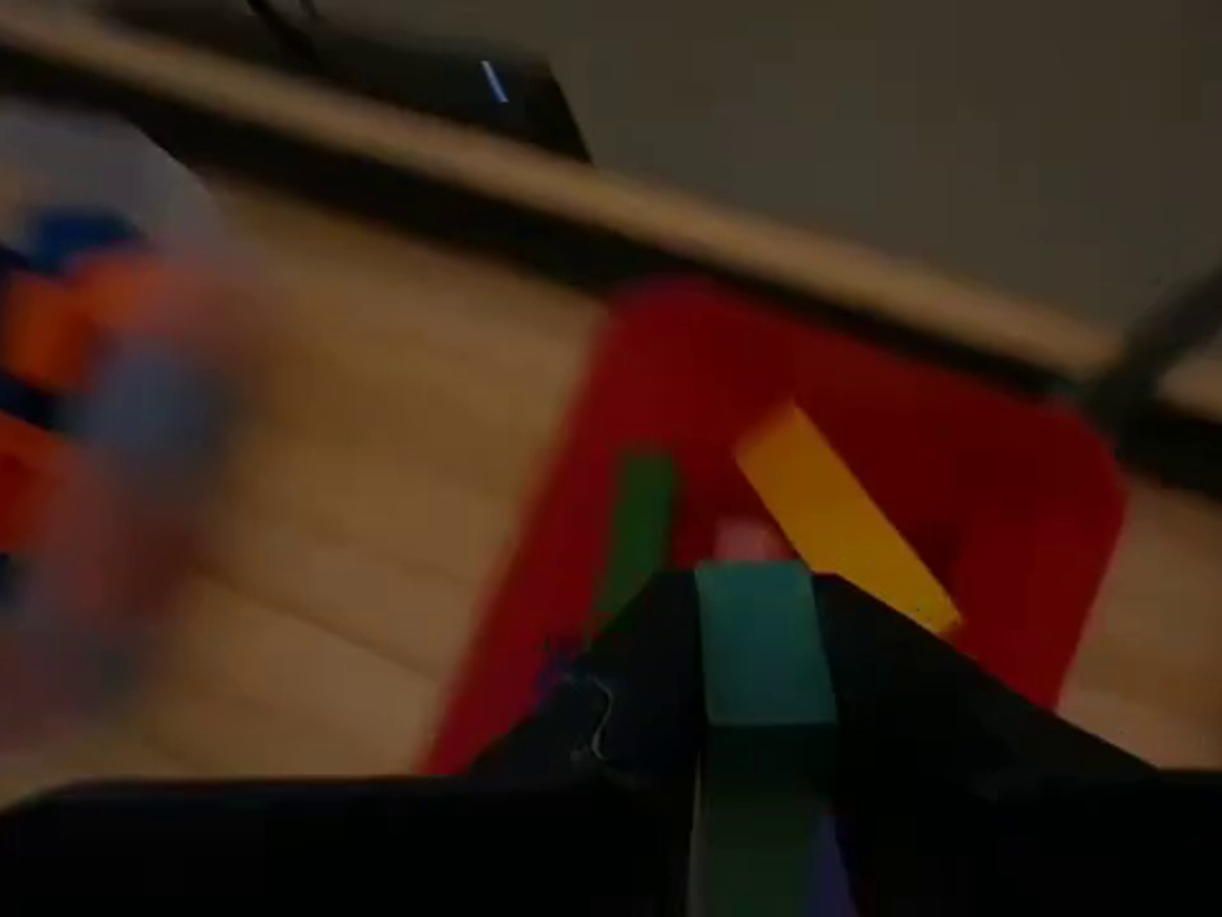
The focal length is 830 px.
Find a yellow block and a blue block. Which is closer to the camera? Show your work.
Yellow block: pixel (838, 531), depth ≈ 22.0 cm
Blue block: pixel (70, 230), depth ≈ 27.9 cm
Depths: 22.0 < 27.9
Closer to the camera: yellow block
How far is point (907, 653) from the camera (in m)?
0.081
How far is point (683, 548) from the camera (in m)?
0.242
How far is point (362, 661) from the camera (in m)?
0.263
